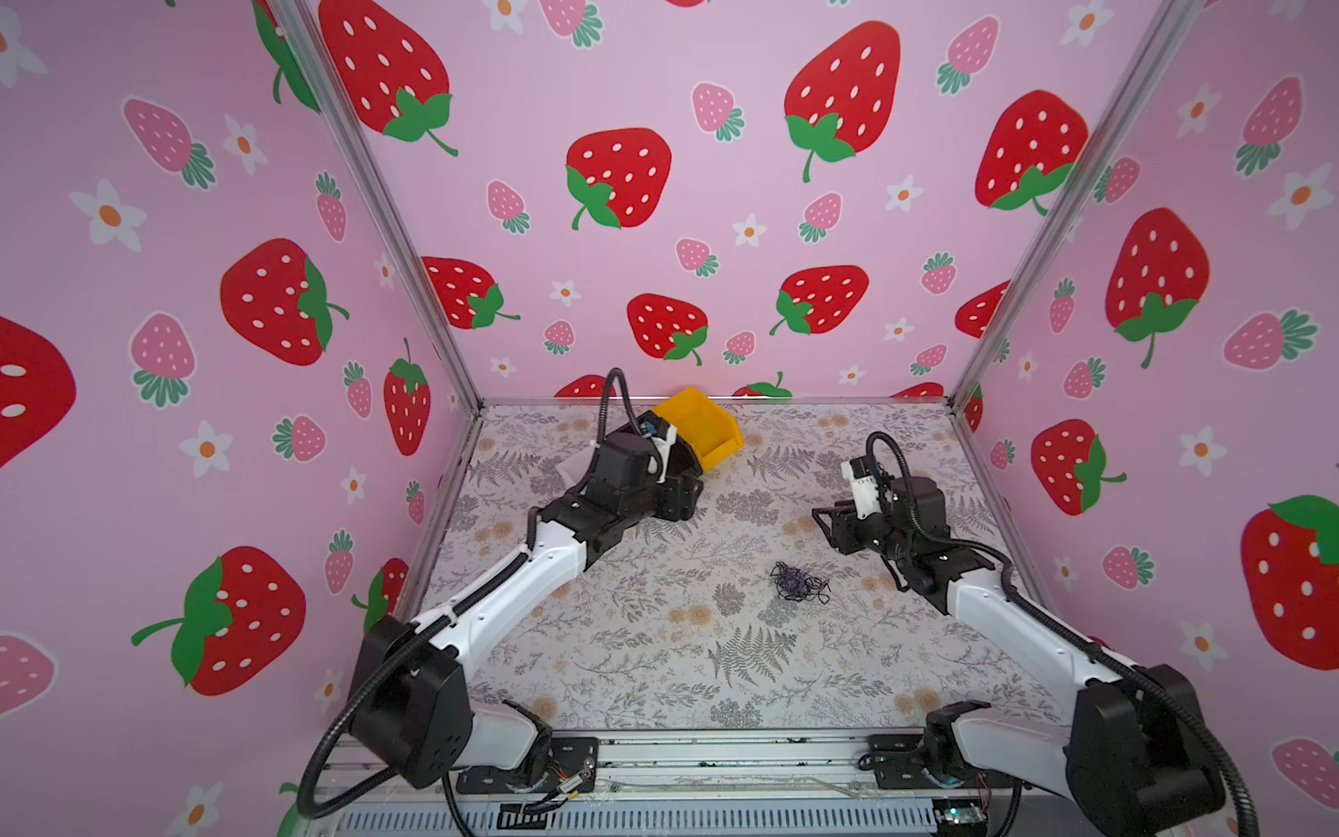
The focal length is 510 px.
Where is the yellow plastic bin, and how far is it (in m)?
(715, 432), 1.104 m
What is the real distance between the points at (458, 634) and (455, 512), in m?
0.66
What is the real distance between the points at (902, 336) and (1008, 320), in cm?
20.7
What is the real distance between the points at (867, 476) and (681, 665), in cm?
43.4
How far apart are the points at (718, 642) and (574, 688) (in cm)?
24.8
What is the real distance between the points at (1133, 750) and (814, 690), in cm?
46.9
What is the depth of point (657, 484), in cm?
73.5
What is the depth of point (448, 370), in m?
1.16
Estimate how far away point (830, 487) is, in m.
1.08
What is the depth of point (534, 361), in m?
1.19
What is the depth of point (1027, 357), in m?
1.02
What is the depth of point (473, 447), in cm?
115.9
